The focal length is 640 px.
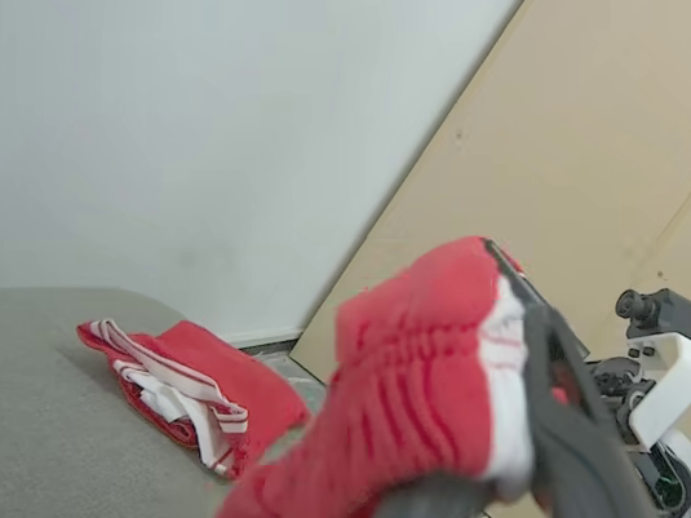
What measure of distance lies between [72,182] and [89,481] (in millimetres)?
488

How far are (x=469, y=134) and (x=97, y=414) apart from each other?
106.9 cm

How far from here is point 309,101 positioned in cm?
111.6

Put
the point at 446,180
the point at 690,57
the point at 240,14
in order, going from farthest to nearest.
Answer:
1. the point at 446,180
2. the point at 690,57
3. the point at 240,14

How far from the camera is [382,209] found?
1.571 m

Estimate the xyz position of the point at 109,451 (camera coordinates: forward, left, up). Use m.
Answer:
(0.533, 0.174, -0.145)

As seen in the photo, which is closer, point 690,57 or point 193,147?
point 193,147

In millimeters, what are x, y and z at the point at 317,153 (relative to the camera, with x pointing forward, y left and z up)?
(1231, 51, 198)

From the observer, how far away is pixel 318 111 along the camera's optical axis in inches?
45.31

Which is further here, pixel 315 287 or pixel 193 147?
pixel 315 287

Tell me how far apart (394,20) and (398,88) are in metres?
0.174

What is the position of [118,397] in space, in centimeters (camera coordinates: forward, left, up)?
(60.1, 18.9, -11.7)

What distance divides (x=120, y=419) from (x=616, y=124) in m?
1.110

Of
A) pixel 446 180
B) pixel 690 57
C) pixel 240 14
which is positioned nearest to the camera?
pixel 240 14

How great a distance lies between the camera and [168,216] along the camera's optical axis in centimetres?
105.4

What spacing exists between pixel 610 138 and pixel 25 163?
3.424 ft

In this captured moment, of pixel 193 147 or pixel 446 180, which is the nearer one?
pixel 193 147

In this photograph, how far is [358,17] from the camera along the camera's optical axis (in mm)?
1060

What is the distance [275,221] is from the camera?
128.1 cm

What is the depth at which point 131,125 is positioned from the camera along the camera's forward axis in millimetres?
891

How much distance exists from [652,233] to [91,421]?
109.9cm

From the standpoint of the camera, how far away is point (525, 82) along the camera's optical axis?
136.9cm

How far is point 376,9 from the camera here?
1.078m
